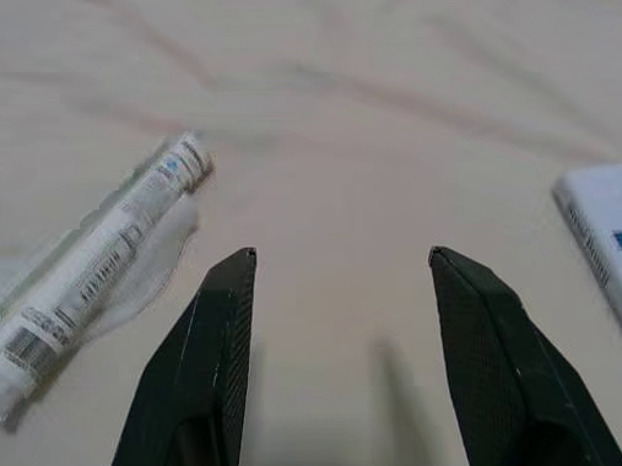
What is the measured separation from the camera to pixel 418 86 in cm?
28.2

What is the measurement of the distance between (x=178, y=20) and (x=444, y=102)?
201mm

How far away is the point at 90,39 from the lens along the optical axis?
332 millimetres

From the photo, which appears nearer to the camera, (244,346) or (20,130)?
(244,346)

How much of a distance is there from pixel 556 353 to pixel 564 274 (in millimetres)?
135

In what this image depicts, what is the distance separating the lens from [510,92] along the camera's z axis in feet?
0.905

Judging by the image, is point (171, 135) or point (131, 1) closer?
point (171, 135)

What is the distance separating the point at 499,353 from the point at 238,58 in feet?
0.909

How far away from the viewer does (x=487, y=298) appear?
0.278 feet

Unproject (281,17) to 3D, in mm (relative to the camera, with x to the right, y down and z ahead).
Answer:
(-21, -153, 343)

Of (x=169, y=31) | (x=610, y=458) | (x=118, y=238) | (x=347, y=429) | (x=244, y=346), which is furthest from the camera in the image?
(x=169, y=31)

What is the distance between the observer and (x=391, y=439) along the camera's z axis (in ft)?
0.528

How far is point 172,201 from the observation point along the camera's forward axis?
0.717 feet

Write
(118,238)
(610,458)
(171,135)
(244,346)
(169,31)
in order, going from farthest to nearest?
(169,31)
(171,135)
(118,238)
(244,346)
(610,458)

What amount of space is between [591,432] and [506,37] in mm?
304

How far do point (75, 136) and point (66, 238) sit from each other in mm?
95

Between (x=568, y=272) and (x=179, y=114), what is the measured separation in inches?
8.14

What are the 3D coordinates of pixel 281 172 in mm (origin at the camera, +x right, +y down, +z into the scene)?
(-14, -30, 240)

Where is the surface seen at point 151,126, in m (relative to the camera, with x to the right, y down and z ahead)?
(-0.088, -0.058, 0.267)

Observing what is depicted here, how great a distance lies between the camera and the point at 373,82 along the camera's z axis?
286mm

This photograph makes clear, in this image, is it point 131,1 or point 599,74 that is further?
point 131,1

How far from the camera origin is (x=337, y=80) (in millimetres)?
289

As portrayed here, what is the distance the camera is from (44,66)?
0.311 meters
